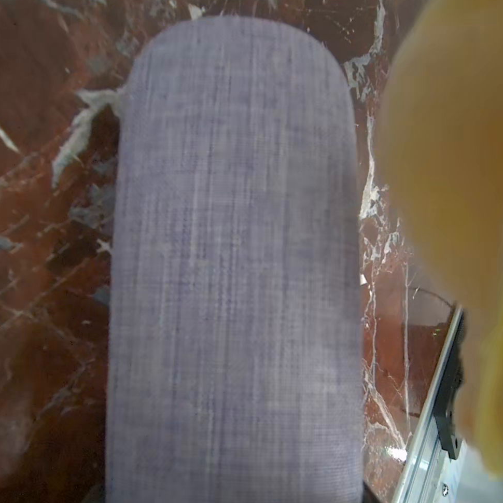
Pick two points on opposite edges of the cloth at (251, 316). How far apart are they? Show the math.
Actual size ≈ 5.6 cm
Edges: (110, 315), (360, 317)
Size in pixels = √((360 - 110)² + (317 - 315)²) = 250 px
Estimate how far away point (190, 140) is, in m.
0.076
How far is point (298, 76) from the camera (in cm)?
8.1
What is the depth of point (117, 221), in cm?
8.2
